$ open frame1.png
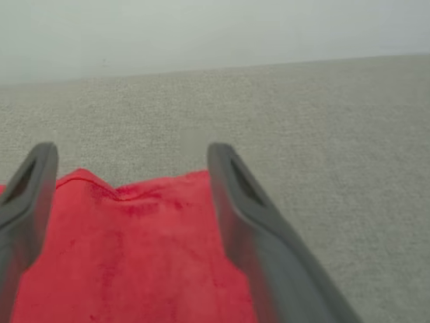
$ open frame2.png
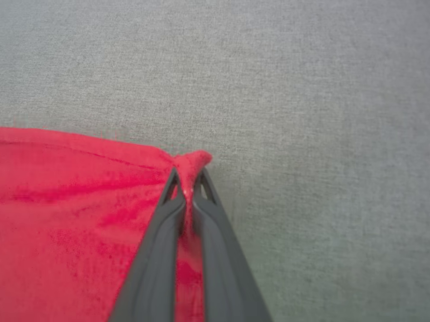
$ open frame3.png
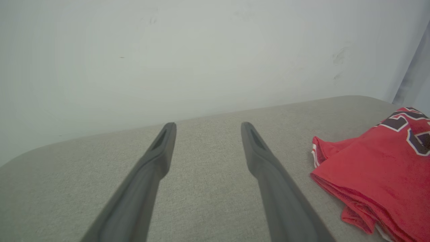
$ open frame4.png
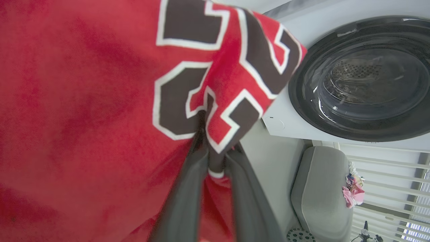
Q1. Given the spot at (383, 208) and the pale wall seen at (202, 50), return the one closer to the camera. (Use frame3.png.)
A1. spot at (383, 208)

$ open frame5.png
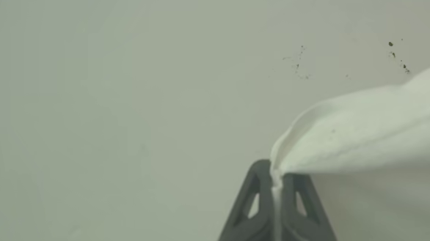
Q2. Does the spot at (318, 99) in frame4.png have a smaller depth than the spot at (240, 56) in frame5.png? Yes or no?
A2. No.

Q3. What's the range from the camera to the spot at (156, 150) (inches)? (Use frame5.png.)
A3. 16.9

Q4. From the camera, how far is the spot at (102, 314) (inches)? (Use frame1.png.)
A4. 7.1

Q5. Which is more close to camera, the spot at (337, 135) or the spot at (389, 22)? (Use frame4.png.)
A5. spot at (389, 22)

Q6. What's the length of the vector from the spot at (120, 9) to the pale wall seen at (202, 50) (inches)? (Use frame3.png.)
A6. 9.7

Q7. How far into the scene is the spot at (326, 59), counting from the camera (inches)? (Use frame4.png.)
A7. 18.1

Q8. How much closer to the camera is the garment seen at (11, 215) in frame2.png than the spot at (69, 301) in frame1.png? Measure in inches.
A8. 1.8

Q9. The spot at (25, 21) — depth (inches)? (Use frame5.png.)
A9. 18.1

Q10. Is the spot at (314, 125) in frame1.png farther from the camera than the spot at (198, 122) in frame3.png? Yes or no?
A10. No.

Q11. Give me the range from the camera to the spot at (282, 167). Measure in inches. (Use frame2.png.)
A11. 5.9

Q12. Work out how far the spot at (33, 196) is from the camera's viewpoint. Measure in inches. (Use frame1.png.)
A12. 3.2

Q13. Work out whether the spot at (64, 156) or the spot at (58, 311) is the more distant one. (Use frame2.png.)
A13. spot at (64, 156)

